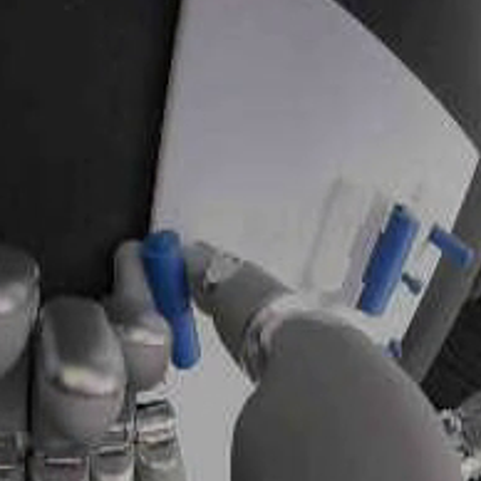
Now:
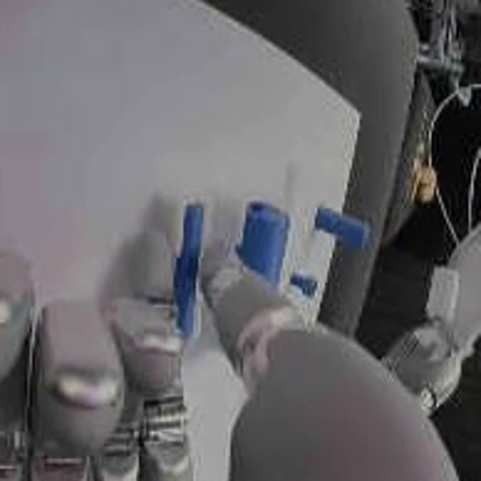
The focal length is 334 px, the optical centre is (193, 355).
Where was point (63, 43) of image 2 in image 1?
[328, 81]
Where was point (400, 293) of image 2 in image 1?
[474, 355]
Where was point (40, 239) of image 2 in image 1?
[284, 202]
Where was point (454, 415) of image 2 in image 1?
out of view
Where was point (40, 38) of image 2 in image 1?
[319, 73]
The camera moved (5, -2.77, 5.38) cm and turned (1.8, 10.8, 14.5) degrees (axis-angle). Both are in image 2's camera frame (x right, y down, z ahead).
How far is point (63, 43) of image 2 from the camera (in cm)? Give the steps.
Same point in image 1: (328, 81)
Lens distortion: too large to triangulate
Estimated depth ≈ 8.0 cm
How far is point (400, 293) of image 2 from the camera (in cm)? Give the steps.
Same point in image 1: (474, 355)
Lens distortion: too large to triangulate
Estimated depth ≈ 194.2 cm
